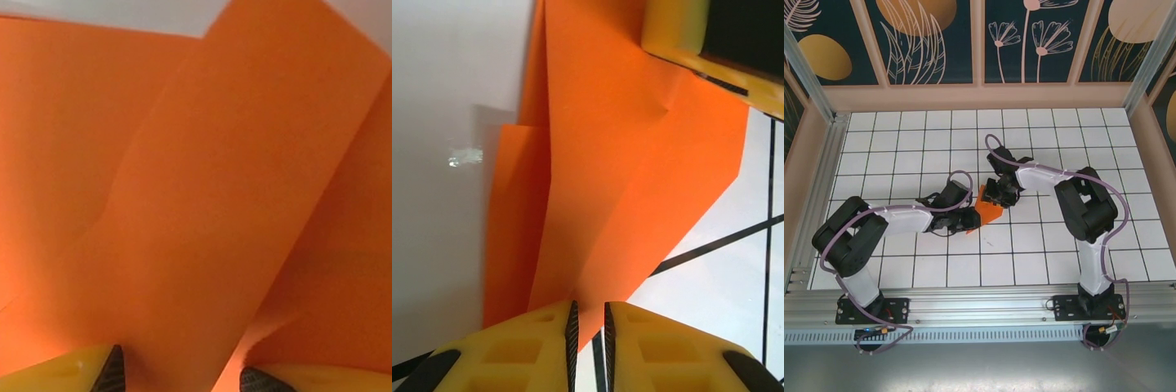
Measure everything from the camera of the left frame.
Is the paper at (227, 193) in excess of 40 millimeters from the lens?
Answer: yes
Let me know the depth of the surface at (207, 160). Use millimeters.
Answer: 71 millimeters from the camera.
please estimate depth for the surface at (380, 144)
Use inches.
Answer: I'd say 2.5 inches.
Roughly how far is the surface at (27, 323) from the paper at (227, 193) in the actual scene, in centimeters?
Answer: I'd say 5.0 centimeters.
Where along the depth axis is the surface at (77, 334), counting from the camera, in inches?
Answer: Maybe 3.6 inches.
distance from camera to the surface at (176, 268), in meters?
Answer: 0.080 meters.
